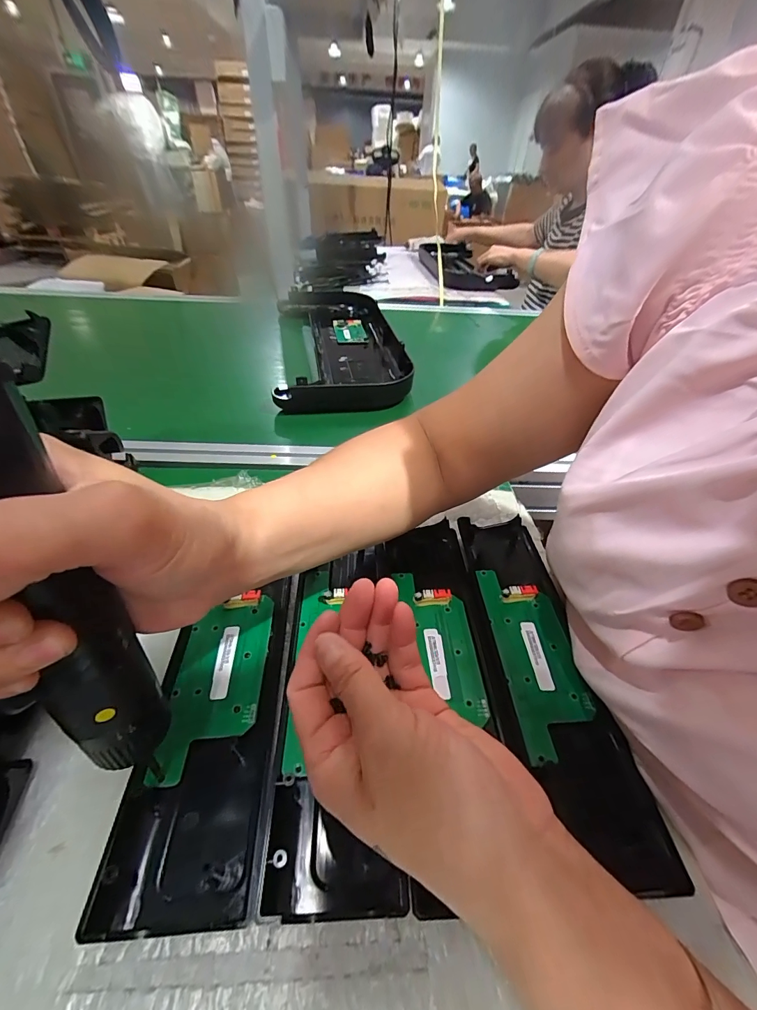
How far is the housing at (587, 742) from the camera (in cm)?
27.8
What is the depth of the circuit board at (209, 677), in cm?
24.9
